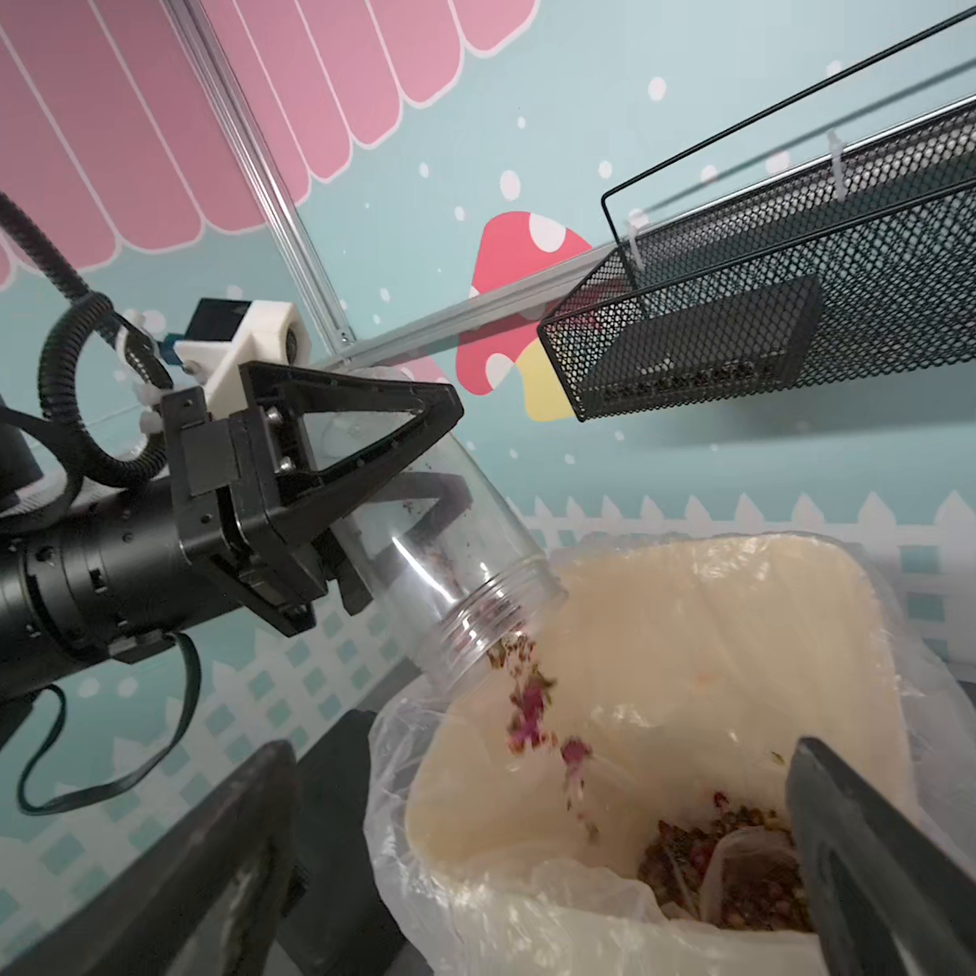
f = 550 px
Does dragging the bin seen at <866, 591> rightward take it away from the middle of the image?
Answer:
yes
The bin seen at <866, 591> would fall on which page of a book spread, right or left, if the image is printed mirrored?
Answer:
left
